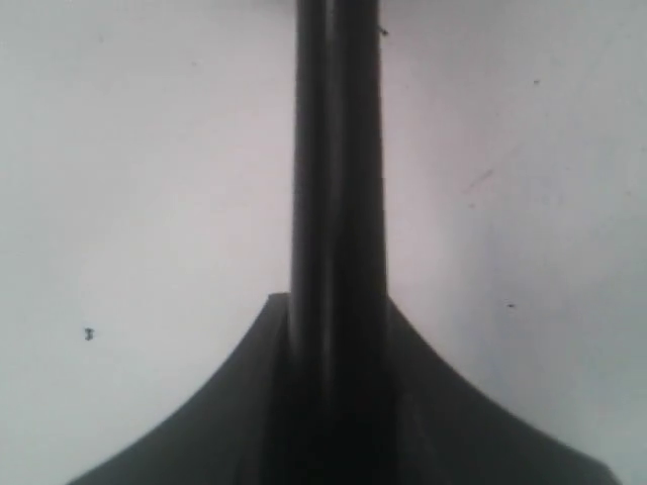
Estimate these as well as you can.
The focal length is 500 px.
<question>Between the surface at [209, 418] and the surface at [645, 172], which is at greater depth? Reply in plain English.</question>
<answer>The surface at [645, 172] is the more distant one.</answer>
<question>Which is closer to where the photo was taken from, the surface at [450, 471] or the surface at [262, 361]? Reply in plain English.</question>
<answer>the surface at [450, 471]</answer>
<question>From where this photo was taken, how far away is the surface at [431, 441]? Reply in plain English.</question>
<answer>Its depth is about 65mm.</answer>
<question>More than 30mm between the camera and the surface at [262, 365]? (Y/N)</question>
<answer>Y</answer>
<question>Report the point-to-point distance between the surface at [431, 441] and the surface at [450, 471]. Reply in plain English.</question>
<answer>6mm</answer>
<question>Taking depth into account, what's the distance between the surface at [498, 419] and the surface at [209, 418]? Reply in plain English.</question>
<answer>Roughly 40mm in a straight line.</answer>
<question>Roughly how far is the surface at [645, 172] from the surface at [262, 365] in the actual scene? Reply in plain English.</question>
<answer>Looks like 114mm.</answer>
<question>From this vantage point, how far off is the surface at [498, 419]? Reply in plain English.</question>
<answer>70mm, roughly.</answer>
